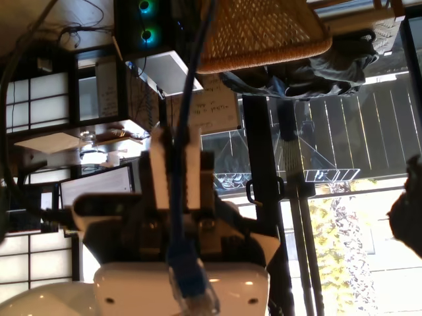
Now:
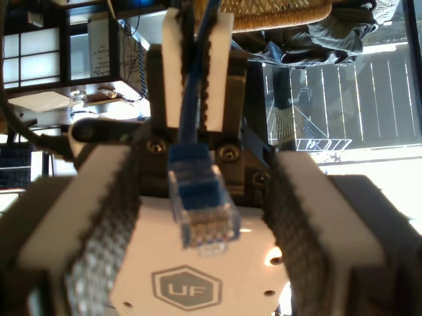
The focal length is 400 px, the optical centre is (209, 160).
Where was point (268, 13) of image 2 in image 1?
[271, 49]
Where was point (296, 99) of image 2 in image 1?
[301, 131]
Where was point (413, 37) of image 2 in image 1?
[414, 66]
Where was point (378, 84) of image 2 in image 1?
[383, 113]
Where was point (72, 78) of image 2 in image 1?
[81, 119]
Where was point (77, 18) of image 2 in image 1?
[85, 62]
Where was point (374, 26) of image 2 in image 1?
[374, 56]
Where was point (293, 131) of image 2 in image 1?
[300, 163]
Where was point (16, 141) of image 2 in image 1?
[26, 183]
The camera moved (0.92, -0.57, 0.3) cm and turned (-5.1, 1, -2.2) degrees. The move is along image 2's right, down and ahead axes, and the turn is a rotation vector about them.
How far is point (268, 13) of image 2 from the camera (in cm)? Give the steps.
Match in image 1: (271, 49)
Lens distortion: small
Without the rotation = (271, 49) rotated by (5.1, -1, 2.2) degrees = (271, 12)
Disparity in x = 271 − 268 = 3 px, too small to triangulate
Depth ≈ 129.0 cm
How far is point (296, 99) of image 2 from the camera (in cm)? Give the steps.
Match in image 1: (301, 131)
Lens distortion: small
Without the rotation = (301, 131) rotated by (5.1, -1, 2.2) degrees = (296, 99)
Disparity in x = 296 − 296 = 0 px, too small to triangulate
Depth ≈ 295.3 cm
